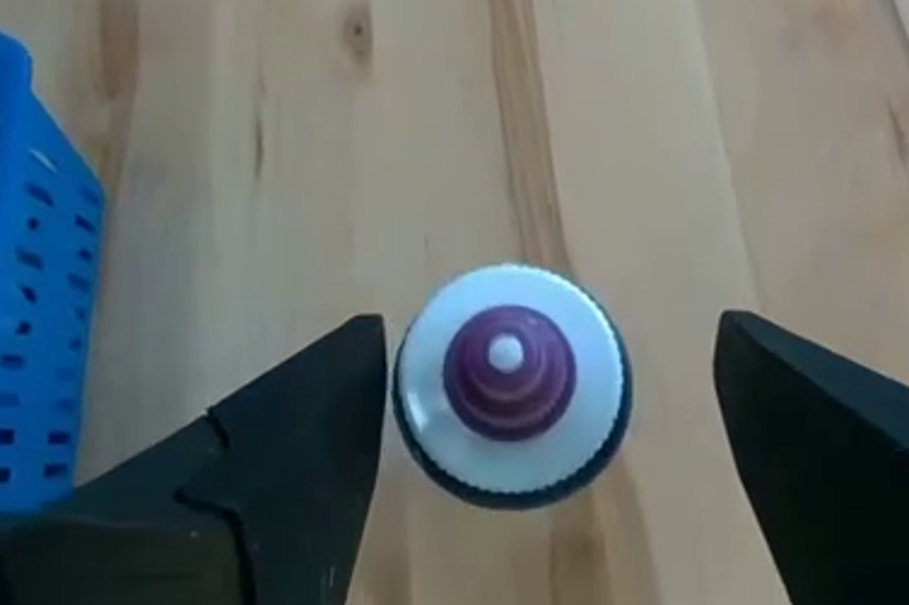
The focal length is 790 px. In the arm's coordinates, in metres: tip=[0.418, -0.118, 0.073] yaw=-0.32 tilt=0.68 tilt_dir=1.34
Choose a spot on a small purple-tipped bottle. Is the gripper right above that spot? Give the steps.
Small purple-tipped bottle: pixel (512, 382)
Going straight down, the gripper lands at: (571, 359)
Gap right in the picture ≈ -0.008 m
Gap up in the picture ≈ -0.006 m
Picture right, in the arm's axes = (cos(yaw), sin(yaw)) = (cos(-0.32), sin(-0.32)) = (0.949, -0.315)
Picture up, in the arm's axes = (-sin(yaw), cos(yaw)) = (0.315, 0.949)
Move = gap right × picture right + gap up × picture up = -0.008 × (0.949, -0.315) + (-0.006) × (0.315, 0.949) = (-0.009, -0.003) m
New position = tip + move = (0.418, -0.118) + (-0.009, -0.003) = (0.409, -0.121) m
Distance to move = √((-0.009)² + (-0.003)²) = 0.009 m
Lined up (within 0.02 m)? 0.009 < 0.02, so yes
